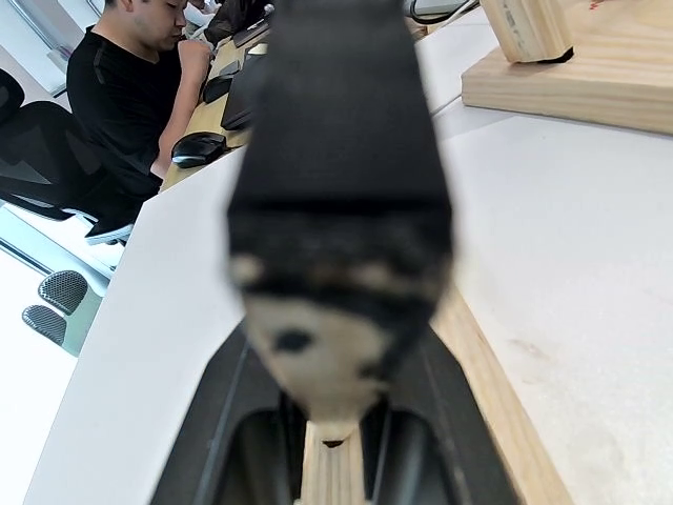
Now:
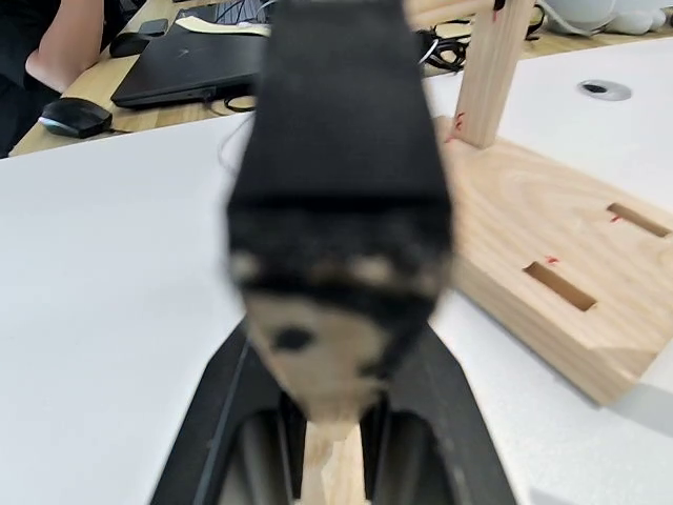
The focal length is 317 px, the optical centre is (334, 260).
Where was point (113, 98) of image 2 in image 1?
[221, 124]
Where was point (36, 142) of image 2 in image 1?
[174, 178]
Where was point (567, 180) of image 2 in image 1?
out of view
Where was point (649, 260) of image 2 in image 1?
out of view
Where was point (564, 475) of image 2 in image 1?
out of view
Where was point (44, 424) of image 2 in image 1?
hidden
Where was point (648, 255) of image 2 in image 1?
out of view
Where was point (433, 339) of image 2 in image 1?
on the gripper
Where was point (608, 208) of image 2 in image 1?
out of view
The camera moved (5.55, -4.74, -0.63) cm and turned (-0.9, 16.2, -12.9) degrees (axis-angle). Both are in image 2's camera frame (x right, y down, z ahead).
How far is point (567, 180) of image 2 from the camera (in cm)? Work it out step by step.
Same point in image 1: out of view, so can't triangulate
Depth by eye: about 24.4 cm
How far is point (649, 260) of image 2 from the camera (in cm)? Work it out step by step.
Same point in image 1: out of view, so can't triangulate
Depth by eye: about 18.8 cm
